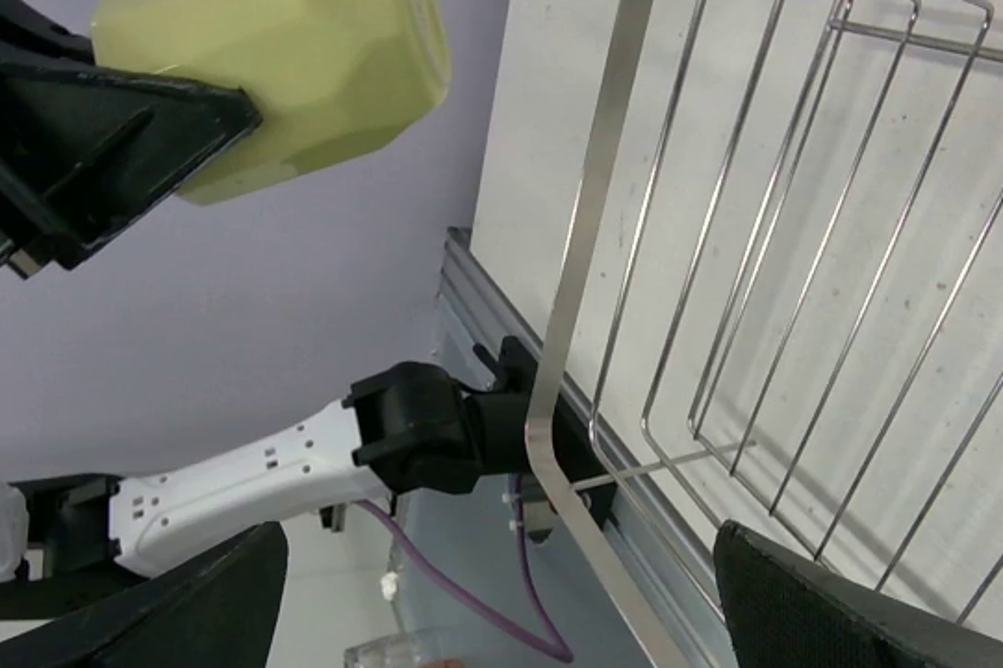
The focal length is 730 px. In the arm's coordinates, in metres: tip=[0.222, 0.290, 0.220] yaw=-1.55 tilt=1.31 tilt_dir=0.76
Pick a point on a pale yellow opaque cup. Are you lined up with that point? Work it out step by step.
Pale yellow opaque cup: pixel (332, 45)
Where the gripper would land if lowered vertically: right of the picture
Offset right in the picture ≈ -0.116 m
Offset up in the picture ≈ 0.133 m
Picture right, in the arm's axes = (cos(yaw), sin(yaw)) = (cos(-1.55), sin(-1.55)) = (0.021, -1.000)
Picture up, in the arm's axes = (-sin(yaw), cos(yaw)) = (1.000, 0.021)
Move = offset right × picture right + offset up × picture up = -0.116 × (0.021, -1.000) + 0.133 × (1.000, 0.021) = (0.131, 0.119) m
Goal = tip + move = (0.222, 0.290) + (0.131, 0.119) = (0.353, 0.409) m
Distance to move = √(0.131² + 0.119²) = 0.177 m
Lined up (within 0.02 m)? 0.177 ≥ 0.02, so no
